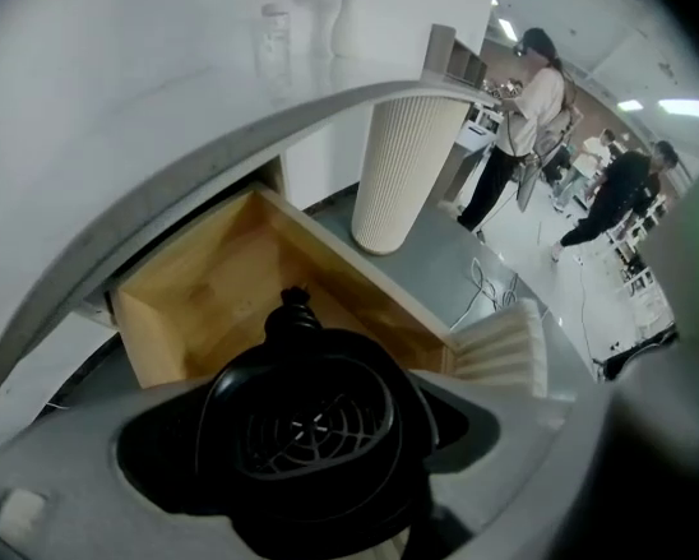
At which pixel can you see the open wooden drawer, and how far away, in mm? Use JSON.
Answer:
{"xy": [203, 278], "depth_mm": 230}

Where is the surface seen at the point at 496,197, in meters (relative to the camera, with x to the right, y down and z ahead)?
(1.156, -0.632, 1.268)

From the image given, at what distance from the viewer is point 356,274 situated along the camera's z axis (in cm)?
18.5

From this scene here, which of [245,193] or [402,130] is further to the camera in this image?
[402,130]

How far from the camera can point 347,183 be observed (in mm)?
1081

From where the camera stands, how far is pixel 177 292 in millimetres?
203

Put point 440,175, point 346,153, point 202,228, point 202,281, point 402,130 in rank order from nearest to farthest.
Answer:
point 202,228, point 202,281, point 402,130, point 346,153, point 440,175

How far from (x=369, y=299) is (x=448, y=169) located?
1.294m

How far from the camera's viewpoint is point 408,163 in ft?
1.857

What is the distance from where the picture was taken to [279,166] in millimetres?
191

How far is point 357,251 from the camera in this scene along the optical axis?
98.2 cm

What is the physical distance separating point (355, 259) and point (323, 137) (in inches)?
32.09

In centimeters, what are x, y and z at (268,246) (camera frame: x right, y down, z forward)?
(-11.7, -4.9, 26.2)

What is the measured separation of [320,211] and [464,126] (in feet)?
4.485

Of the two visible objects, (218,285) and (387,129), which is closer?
(218,285)

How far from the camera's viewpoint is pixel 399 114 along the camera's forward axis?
44.3 centimetres

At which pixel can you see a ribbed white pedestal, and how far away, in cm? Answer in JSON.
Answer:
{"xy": [404, 161], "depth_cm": 56.2}

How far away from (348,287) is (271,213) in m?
0.133

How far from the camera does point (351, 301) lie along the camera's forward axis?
231mm

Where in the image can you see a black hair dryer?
(316, 439)
